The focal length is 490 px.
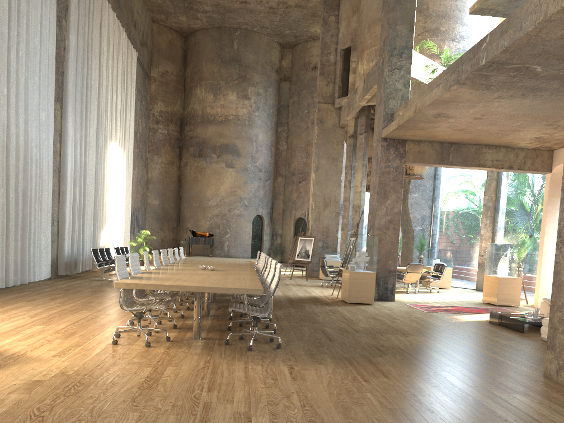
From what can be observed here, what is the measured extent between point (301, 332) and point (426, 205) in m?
12.8

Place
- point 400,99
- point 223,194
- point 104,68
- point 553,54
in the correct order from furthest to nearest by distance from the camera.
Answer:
point 223,194, point 104,68, point 400,99, point 553,54

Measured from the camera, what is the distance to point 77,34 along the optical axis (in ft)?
46.0

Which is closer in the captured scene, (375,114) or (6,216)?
(6,216)

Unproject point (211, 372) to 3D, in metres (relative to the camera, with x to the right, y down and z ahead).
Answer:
(-0.68, 1.54, 4.54)

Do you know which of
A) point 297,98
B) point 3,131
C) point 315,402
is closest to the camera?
point 315,402

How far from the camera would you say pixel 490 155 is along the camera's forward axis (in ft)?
39.6

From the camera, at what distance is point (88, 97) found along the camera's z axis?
14815mm

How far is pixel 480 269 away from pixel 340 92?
27.0 ft

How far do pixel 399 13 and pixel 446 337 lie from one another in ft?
26.5

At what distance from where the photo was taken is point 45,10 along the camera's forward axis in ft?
38.6

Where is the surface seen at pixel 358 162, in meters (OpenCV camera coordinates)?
(2.77, -1.73, 18.13)

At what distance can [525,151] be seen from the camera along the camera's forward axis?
1215 cm

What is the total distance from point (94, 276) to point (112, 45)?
8.19 meters

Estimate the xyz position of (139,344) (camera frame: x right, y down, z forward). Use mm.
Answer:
(-1667, 1547, 5599)

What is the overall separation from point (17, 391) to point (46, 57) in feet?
33.0

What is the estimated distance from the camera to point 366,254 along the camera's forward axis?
27796 mm

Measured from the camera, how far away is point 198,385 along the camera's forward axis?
13.6ft

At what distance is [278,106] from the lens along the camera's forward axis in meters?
27.4

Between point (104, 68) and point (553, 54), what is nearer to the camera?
point (553, 54)

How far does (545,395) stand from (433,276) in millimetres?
11061

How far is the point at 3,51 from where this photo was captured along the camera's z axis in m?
9.81

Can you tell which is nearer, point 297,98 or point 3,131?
point 3,131
